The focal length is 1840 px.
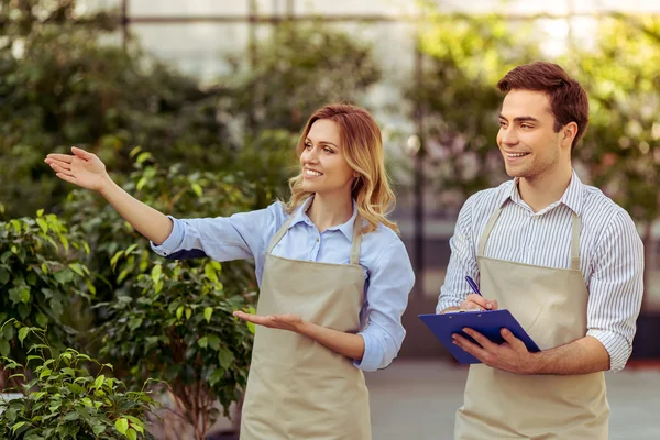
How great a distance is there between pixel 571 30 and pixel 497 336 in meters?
10.2

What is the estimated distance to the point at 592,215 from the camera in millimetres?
3658

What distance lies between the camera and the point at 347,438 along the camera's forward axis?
12.9ft

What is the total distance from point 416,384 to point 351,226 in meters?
8.29

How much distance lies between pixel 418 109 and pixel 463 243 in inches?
377

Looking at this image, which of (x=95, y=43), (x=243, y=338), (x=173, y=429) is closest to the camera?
(x=243, y=338)

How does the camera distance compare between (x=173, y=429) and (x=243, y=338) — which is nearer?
(x=243, y=338)

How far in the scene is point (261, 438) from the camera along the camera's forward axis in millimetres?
3917

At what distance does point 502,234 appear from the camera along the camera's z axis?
12.5 feet

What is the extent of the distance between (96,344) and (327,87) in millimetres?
7154

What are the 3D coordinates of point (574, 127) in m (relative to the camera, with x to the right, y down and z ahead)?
(0.49, -0.19, 3.72)

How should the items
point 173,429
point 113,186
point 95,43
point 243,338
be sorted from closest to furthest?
point 113,186, point 243,338, point 173,429, point 95,43

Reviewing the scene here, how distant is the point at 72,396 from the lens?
413 cm

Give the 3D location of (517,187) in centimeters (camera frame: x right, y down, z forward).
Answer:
(39, -7, 387)

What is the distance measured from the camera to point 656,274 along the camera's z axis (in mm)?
13813

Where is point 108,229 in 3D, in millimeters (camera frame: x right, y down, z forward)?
(-796, 34, 6608)

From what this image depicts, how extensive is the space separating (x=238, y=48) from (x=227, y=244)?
9921 mm

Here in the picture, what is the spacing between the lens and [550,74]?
367 centimetres

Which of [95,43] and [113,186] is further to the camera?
[95,43]

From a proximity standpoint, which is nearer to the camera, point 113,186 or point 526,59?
point 113,186

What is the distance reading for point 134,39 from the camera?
514 inches

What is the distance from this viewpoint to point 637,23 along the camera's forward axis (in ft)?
42.9

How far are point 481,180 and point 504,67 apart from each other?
824 mm
